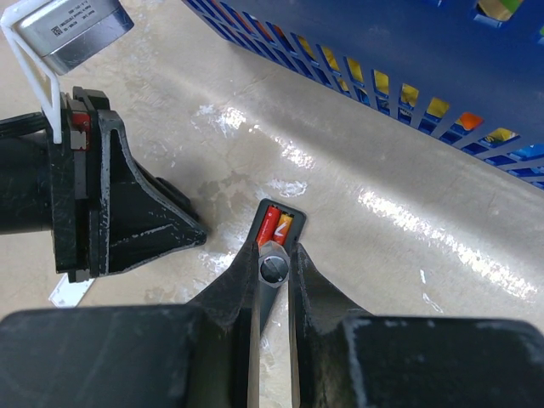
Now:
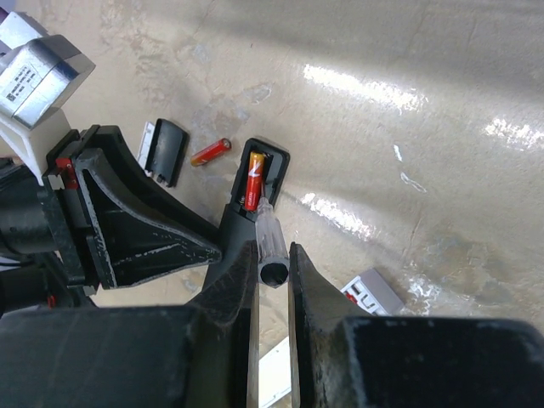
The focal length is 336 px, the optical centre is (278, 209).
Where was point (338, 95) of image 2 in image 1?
[375, 214]
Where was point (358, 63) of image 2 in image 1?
[397, 193]
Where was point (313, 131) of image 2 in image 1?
[345, 238]
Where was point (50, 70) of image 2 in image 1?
moved
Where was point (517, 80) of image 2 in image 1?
[518, 245]
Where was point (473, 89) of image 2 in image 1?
[488, 243]
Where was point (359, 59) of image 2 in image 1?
[399, 191]
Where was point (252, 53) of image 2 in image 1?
[290, 148]
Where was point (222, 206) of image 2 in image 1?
hidden
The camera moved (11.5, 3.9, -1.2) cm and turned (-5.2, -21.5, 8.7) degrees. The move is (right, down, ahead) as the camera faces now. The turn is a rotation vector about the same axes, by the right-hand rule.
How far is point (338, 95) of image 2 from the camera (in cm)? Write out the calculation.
In image 1: (375, 214)
Lens distortion: small
Corrected for the turn = (375, 214) rotated by (5.2, 21.5, -8.7) degrees = (534, 152)
Disparity in x = 534 - 338 = 196 px
Pixels from centre = 534 - 278 = 256 px
Depth = (focal length · move right - pixels from centre · move ahead) / disparity = (336 · 11.5 - 256 · (-1.2)) / 196 = (3864 - (-307.2)) / 196 = 4171.2 / 196 = 21.3 cm
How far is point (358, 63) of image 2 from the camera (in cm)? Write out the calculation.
In image 1: (397, 193)
Lens distortion: small
Corrected for the turn = (397, 193) rotated by (5.2, 21.5, -8.7) degrees = (565, 120)
Disparity in x = 565 - 358 = 207 px
Pixels from centre = 565 - 278 = 287 px
Depth = (focal length · move right - pixels from centre · move ahead) / disparity = (336 · 11.5 - 287 · (-1.2)) / 207 = (3864 - (-344.4)) / 207 = 4208.4 / 207 = 20.3 cm
